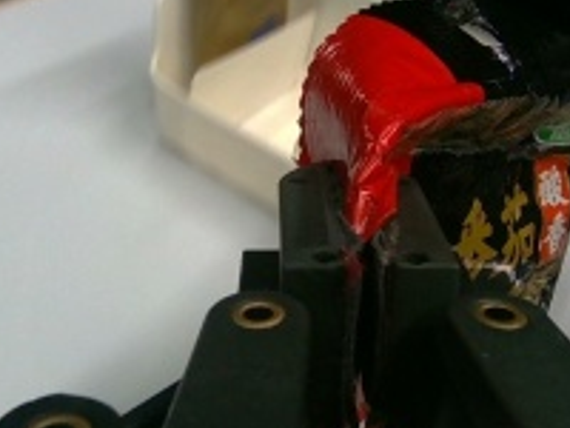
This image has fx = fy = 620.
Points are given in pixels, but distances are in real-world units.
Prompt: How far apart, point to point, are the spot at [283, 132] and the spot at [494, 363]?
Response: 35.7 cm

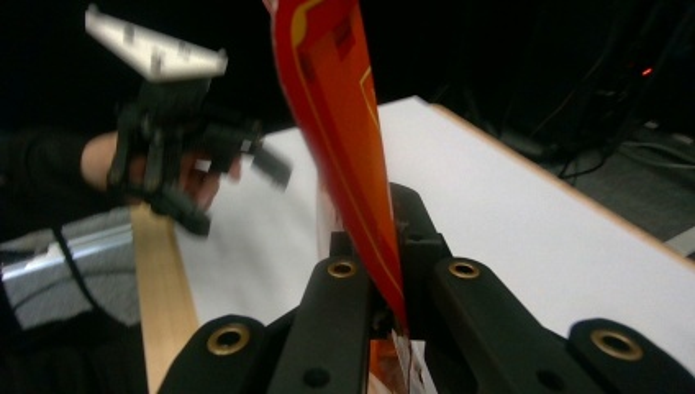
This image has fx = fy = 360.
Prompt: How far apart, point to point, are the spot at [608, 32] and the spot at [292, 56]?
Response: 157.7 cm

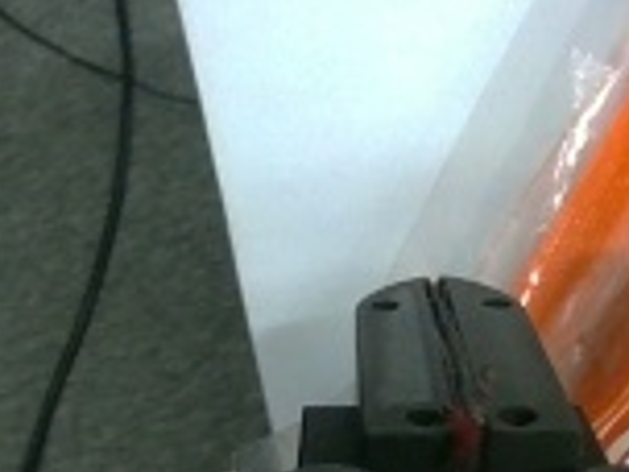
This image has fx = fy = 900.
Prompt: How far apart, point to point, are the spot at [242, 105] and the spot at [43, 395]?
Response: 76.4 cm

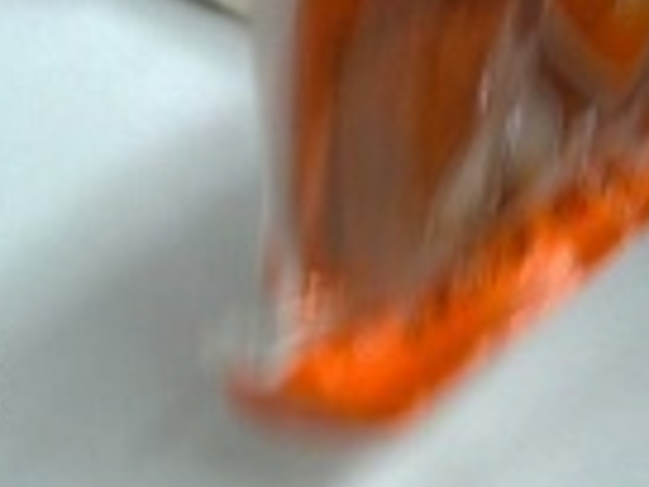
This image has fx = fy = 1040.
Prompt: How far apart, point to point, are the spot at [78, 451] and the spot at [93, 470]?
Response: 0.6 cm

